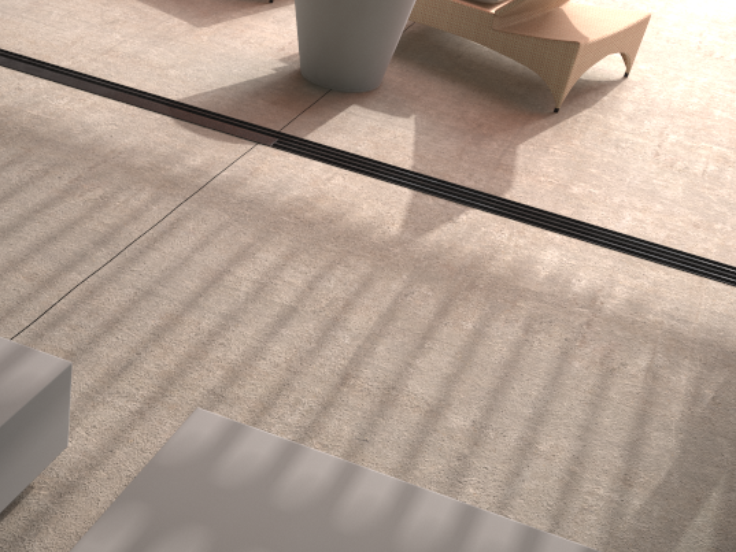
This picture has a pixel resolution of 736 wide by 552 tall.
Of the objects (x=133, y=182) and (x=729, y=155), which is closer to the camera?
(x=133, y=182)

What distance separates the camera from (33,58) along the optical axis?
4.25 metres

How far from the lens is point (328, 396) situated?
9.01 ft

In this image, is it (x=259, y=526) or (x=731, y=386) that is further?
(x=731, y=386)

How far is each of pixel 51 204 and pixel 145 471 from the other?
1.46 metres

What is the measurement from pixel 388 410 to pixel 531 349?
1.64 feet

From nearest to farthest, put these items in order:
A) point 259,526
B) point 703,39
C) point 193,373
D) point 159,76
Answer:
point 259,526, point 193,373, point 159,76, point 703,39

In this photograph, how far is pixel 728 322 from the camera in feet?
11.0

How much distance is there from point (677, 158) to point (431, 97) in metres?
0.94

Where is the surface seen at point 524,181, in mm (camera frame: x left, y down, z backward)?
(-518, -314, -4009)

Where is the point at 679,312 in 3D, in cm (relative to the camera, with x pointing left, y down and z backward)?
(-86, 10, -335)

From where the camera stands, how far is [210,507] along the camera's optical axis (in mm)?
1997

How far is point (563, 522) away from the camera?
2495mm

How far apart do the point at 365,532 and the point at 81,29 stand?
3103 millimetres

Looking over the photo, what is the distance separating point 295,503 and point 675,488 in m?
1.01

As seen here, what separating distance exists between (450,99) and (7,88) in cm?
161

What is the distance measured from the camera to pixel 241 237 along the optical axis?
3326mm

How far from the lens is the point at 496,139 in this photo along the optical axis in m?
4.30

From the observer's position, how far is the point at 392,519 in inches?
80.3

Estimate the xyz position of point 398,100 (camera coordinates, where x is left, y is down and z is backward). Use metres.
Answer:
(-0.11, -0.65, -4.46)

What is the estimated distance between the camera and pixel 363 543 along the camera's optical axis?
78.0 inches

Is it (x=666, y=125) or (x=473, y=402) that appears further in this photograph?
(x=666, y=125)

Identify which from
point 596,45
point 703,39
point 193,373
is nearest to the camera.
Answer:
point 193,373
